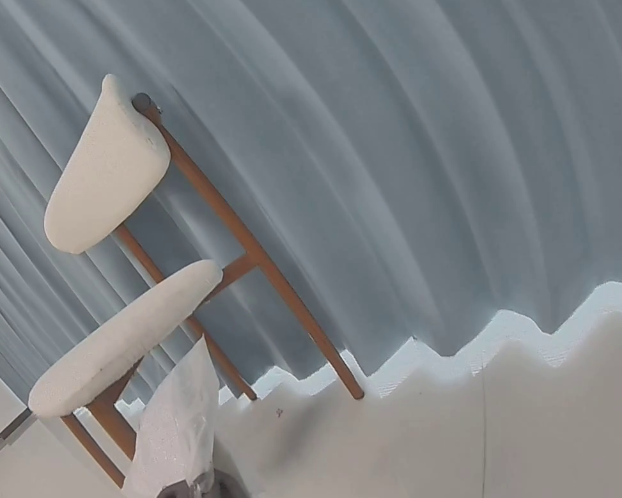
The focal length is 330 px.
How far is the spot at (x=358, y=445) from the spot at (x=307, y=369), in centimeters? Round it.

It's about 27 centimetres.

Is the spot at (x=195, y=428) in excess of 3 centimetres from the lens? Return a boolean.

true

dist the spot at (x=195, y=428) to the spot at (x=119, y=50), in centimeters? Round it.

It's about 82 centimetres.

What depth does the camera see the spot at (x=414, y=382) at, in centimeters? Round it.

I'd say 66 centimetres.

